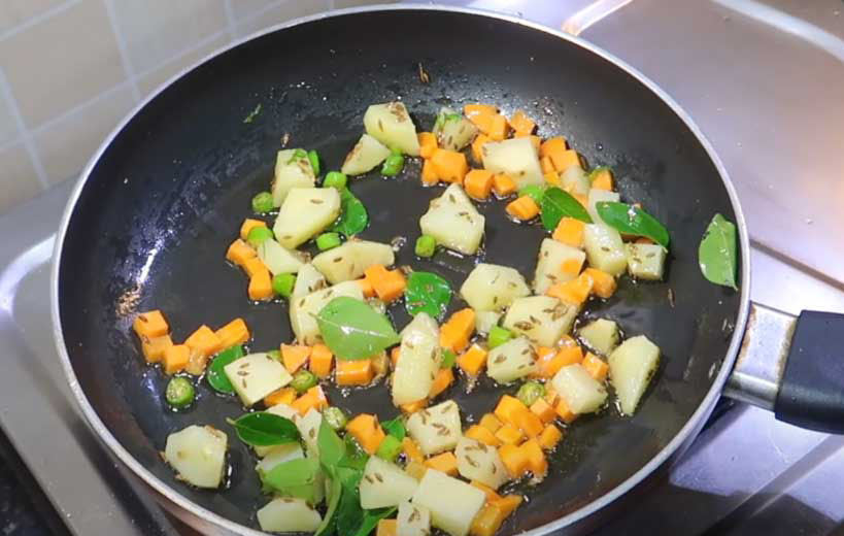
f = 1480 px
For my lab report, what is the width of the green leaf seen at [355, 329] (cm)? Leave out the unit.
2

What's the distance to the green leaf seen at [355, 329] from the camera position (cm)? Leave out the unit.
53

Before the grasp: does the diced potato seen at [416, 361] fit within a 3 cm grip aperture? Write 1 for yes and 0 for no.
1

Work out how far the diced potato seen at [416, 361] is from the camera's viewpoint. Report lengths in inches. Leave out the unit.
20

